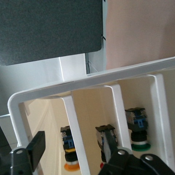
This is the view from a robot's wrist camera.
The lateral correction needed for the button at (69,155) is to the left.
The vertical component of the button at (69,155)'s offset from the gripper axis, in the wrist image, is 2.6 inches down.
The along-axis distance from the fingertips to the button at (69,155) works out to 3.4 inches.
